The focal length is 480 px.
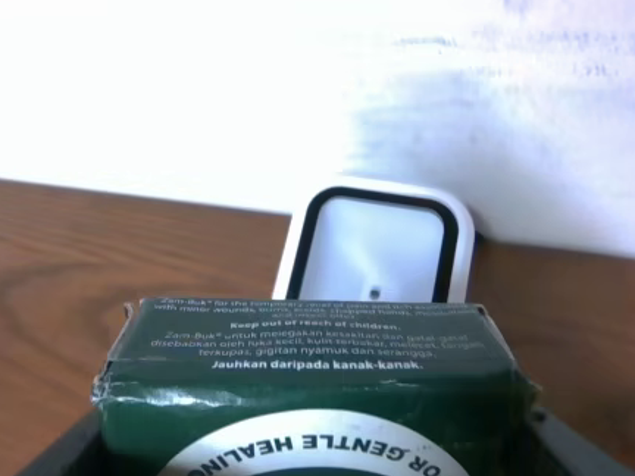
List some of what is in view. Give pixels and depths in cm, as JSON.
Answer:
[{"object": "green box", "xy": [312, 403], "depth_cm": 6.4}, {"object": "scanner", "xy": [379, 256], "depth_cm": 20.7}]

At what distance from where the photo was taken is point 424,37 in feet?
0.657

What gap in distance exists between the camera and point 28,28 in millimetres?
253

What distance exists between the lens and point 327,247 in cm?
21.3

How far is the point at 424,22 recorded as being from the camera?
0.642 ft

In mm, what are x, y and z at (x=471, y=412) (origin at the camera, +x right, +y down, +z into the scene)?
(21, 25, 68)

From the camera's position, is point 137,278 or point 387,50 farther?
point 137,278

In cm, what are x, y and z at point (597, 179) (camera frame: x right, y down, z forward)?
(13.6, -2.8, 24.0)

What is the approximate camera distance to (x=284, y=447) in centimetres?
6.6

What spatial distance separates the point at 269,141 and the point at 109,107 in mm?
104

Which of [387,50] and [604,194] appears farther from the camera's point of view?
[604,194]

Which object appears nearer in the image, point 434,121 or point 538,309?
point 434,121

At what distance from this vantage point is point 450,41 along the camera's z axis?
199mm

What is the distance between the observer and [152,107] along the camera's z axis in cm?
27.7

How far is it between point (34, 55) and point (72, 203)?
0.408ft

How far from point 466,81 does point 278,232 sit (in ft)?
0.513

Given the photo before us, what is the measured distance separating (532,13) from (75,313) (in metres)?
0.300

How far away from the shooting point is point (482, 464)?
70mm
